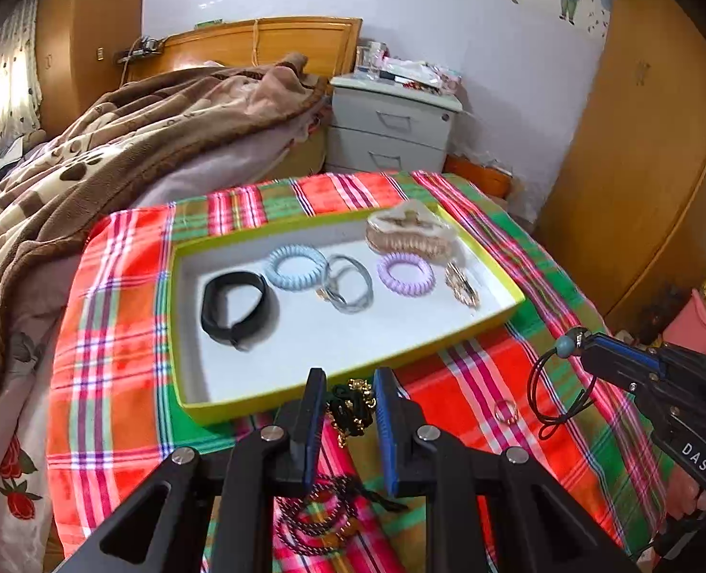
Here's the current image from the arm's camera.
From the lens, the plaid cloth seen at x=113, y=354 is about 17.3 centimetres away.
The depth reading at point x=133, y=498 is 4.3 centimetres.
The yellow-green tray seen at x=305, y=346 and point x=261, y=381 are 4.1 centimetres apart.
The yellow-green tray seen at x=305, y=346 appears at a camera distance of 20.9 centimetres.
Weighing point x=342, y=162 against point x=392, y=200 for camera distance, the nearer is point x=392, y=200.
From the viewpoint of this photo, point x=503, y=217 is 39.2 centimetres away.
